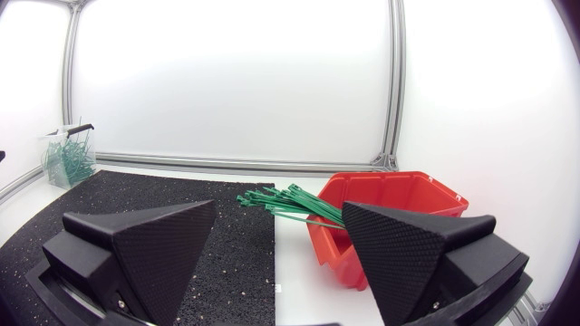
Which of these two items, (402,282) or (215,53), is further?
(215,53)

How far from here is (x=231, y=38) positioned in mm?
535

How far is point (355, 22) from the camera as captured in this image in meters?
0.525

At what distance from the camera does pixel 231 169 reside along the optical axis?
24.02 inches

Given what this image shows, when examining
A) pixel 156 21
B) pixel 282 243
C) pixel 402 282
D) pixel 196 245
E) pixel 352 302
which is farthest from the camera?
pixel 156 21

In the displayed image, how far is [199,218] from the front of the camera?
0.083m

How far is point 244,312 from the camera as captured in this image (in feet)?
0.601

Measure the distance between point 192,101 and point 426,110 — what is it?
0.682 metres

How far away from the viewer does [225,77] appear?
57.2 cm

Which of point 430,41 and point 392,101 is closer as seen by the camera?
point 430,41

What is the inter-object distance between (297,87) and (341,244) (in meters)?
0.450

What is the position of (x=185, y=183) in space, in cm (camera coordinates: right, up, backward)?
(-24.9, -7.9, -49.0)

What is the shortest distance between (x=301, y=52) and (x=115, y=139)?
2.451 feet

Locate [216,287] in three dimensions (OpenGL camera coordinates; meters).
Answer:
(-0.084, -0.174, -0.215)

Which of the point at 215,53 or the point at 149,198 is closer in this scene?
the point at 149,198

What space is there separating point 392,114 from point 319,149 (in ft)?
0.872

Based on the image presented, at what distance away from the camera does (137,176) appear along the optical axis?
0.498 metres

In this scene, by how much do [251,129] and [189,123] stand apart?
203mm

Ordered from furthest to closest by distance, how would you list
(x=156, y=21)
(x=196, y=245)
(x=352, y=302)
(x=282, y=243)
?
1. (x=156, y=21)
2. (x=282, y=243)
3. (x=352, y=302)
4. (x=196, y=245)

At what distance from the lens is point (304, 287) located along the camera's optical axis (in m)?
0.238

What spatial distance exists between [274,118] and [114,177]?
1.745 feet

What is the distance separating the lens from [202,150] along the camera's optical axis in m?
0.637

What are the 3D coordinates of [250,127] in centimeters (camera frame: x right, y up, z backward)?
(-9.4, 7.8, -62.2)
